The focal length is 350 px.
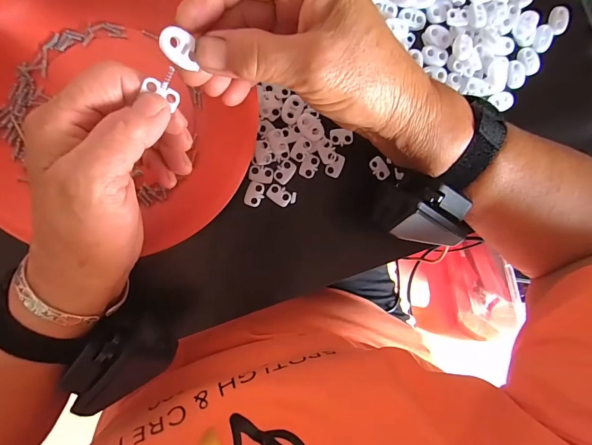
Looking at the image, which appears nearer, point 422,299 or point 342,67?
point 342,67

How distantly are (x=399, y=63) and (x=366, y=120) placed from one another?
0.032 meters

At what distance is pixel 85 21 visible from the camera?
25.0 cm

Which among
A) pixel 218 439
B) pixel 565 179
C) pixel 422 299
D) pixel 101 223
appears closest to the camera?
pixel 101 223

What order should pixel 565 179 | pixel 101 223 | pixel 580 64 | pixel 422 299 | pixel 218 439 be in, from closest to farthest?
pixel 101 223 → pixel 218 439 → pixel 565 179 → pixel 580 64 → pixel 422 299

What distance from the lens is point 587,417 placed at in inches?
6.64

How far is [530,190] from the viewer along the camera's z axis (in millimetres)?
221

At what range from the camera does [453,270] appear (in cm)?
61.7

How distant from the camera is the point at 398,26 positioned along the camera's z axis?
10.79 inches

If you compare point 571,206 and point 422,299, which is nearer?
point 571,206

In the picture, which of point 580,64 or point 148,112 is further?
point 580,64

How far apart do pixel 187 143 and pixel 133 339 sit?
4.54 inches

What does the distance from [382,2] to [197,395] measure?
0.314m

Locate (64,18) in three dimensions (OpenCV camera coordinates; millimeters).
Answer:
(-160, -141, 244)

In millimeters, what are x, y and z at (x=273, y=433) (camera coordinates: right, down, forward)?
(-13, 117, 196)

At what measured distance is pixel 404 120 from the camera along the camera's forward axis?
0.631 ft

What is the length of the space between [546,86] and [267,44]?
319 mm

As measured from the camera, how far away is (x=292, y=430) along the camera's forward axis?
196 millimetres

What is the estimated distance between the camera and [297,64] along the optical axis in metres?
0.164

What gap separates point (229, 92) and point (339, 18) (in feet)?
0.242

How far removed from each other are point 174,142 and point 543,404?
248 millimetres

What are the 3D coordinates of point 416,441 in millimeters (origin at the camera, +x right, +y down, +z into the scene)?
(59, 108, 174)

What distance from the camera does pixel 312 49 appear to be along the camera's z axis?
6.38 inches
